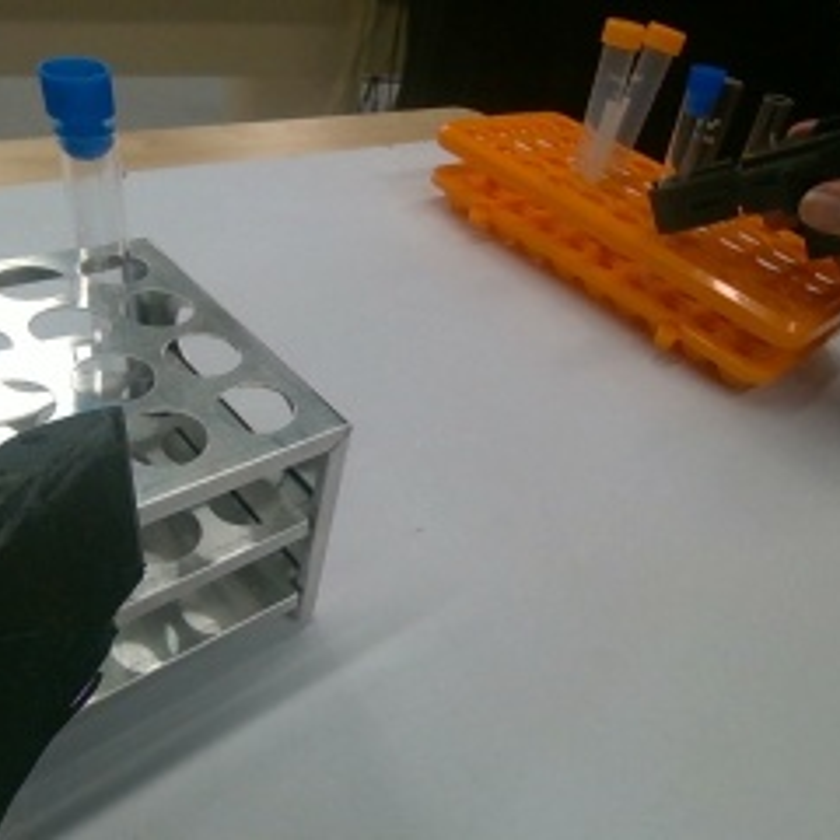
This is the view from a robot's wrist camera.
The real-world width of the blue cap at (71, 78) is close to 1.4 centimetres.
